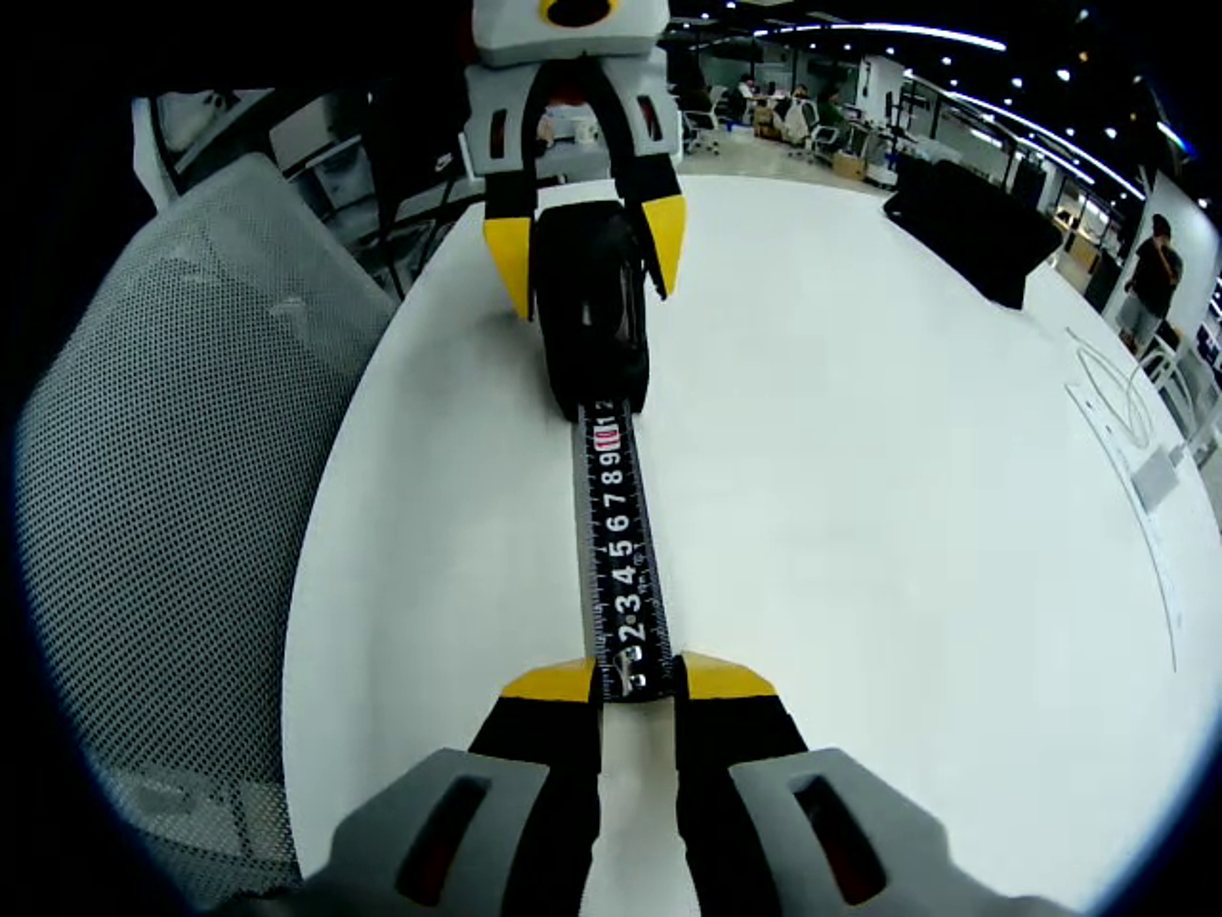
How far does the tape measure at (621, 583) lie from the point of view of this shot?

13.2 centimeters

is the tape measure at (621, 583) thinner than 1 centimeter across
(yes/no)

no

